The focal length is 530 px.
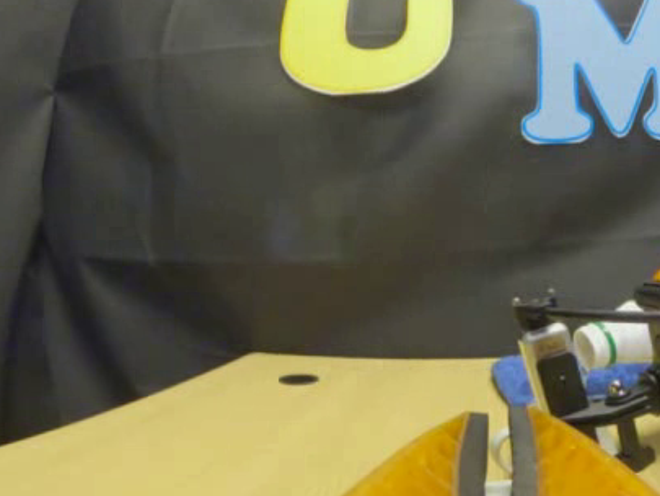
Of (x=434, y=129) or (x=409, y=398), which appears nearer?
(x=409, y=398)

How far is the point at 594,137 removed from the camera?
2.398 ft

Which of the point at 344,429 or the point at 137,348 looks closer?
the point at 344,429

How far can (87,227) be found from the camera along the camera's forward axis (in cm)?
94.2

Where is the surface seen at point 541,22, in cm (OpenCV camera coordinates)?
(34.2, -43.7, 74.9)

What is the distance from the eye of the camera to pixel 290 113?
0.850 m

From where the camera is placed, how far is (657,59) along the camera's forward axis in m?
0.698

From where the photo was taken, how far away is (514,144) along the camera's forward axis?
76.5cm

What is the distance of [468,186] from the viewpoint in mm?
786

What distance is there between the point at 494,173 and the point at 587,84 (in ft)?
0.776

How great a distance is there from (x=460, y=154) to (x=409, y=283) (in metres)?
0.248

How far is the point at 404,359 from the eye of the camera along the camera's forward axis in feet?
2.779

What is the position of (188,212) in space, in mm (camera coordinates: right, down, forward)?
(-253, -62, 893)

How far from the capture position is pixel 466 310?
2.654ft

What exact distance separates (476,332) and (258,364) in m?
0.367

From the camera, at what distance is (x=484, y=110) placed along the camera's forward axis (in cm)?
77.4

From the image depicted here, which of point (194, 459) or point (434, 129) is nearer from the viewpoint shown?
point (194, 459)

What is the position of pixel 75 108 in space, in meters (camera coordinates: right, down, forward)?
(-0.553, -0.295, 0.962)

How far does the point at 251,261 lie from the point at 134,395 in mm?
396

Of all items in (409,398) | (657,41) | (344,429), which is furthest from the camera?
(657,41)

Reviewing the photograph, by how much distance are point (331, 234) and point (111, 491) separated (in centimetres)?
57.5

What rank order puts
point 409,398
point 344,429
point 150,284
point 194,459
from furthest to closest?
point 150,284 → point 409,398 → point 344,429 → point 194,459

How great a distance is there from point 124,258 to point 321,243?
0.384 metres
